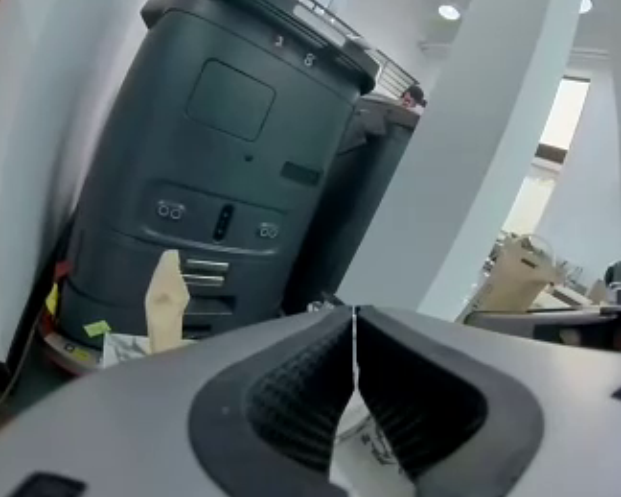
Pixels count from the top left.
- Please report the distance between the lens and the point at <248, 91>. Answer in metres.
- 0.508 metres.
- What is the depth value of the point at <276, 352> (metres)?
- 0.086 metres.
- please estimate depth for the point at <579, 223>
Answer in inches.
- 153.4 inches.
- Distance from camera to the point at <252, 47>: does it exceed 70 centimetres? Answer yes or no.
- No.
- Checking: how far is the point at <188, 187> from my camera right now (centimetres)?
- 56.2 centimetres.
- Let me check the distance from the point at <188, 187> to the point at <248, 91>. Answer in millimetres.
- 226 millimetres.
